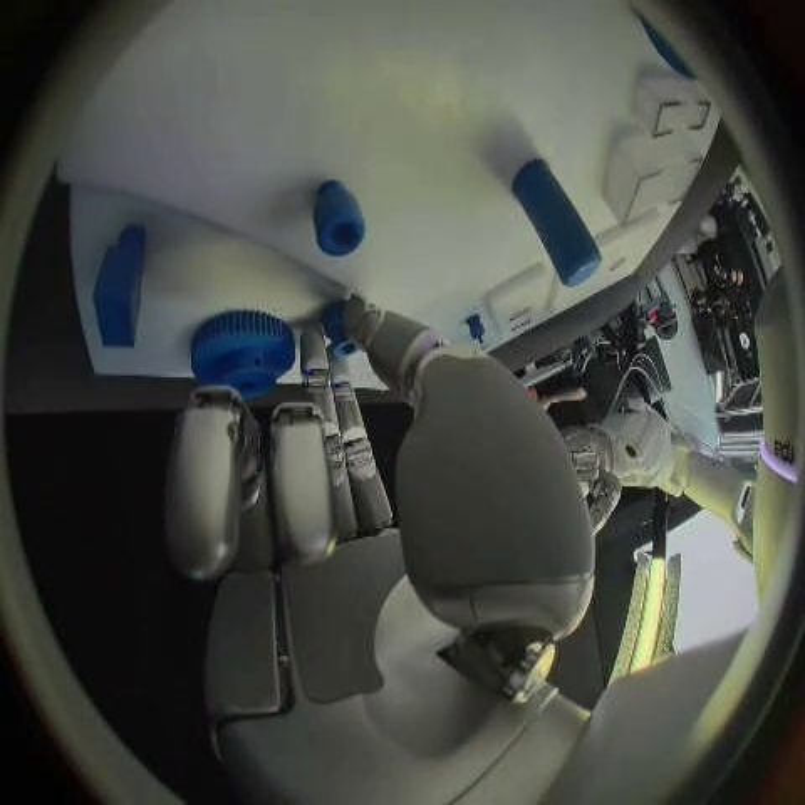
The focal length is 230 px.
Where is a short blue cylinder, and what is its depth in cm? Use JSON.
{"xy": [341, 217], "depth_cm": 5.0}
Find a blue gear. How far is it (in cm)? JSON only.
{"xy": [244, 347], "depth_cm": 9.7}
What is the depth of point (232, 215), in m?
0.046
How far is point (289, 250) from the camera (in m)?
0.067
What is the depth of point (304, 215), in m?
0.057
